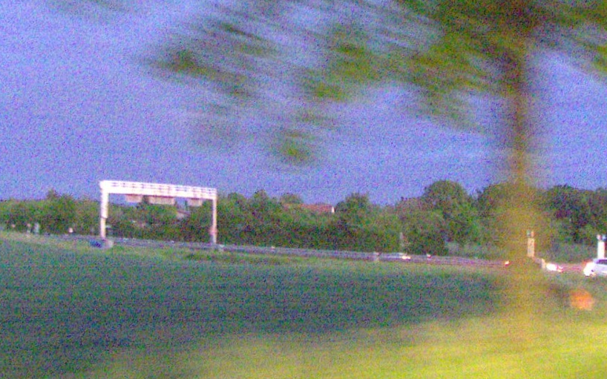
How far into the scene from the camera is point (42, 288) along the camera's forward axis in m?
33.5

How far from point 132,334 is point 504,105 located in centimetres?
1406

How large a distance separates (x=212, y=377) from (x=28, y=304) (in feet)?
53.8

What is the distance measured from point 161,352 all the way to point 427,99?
33.6ft

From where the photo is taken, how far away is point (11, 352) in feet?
51.3

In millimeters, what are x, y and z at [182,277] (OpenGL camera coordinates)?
(-7000, -4911, -41949)

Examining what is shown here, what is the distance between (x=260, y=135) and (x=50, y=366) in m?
8.57

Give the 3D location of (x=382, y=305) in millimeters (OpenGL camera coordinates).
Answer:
(2933, -4207, -27563)

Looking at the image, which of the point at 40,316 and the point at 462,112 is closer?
the point at 462,112

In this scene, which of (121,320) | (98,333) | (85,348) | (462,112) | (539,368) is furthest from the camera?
(121,320)

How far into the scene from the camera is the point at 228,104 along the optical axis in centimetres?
874

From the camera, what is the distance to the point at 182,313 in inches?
934

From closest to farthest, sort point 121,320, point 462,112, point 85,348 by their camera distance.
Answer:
point 462,112 → point 85,348 → point 121,320

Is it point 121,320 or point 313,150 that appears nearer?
point 313,150

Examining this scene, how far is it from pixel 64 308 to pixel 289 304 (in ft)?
27.0

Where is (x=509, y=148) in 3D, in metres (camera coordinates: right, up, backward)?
(1.82, 0.34, -6.75)

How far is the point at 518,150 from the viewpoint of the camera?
6.72 m

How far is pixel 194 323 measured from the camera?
70.3ft

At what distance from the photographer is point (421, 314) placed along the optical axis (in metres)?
24.7

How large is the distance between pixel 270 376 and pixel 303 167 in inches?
241

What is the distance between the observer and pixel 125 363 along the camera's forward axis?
581 inches

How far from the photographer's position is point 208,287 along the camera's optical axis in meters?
36.7

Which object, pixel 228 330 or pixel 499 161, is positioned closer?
pixel 499 161
